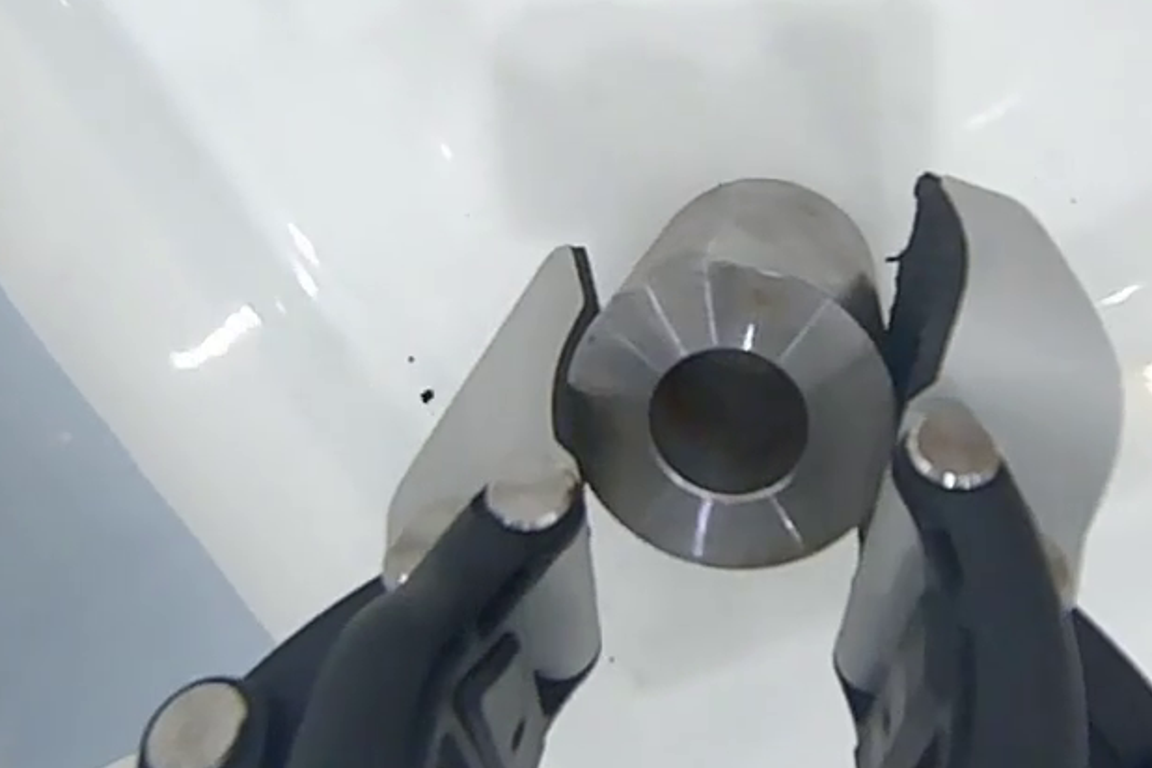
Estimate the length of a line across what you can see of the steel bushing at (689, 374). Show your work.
Physical size ~ 3.6 cm
Edge pixels: (563, 374), (886, 374)
Size in pixels = 886 - 563 = 323 px
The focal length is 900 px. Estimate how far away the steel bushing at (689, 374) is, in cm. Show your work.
Distance from the camera = focal length * physical size / size in pixels = 900 * 3.6 / 323 = 10.0 cm
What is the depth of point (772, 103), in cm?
13.7
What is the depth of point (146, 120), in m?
0.155
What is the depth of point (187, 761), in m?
0.069
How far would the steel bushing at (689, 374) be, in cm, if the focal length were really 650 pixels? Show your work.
Distance from the camera = focal length * physical size / size in pixels = 650 * 3.6 / 323 = 7.2 cm
